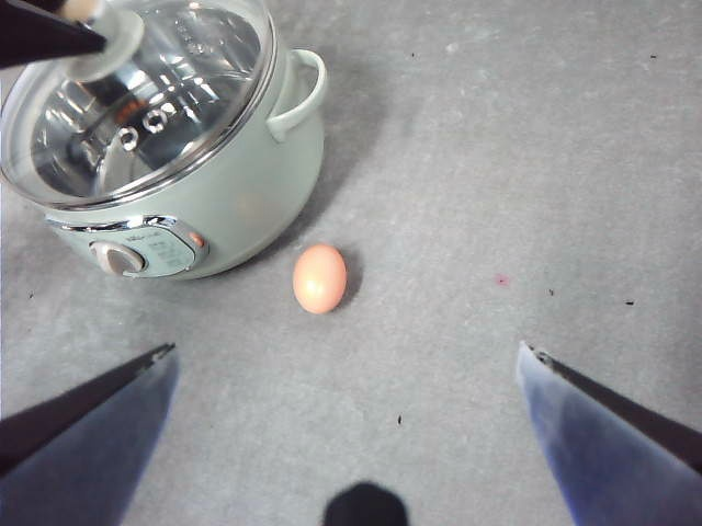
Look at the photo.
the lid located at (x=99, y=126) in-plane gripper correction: Left: 24 cm; up: 2 cm
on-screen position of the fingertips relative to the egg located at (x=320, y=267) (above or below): Below
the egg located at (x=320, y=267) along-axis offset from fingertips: 24 cm
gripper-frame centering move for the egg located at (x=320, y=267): Left: 3 cm; down: 7 cm
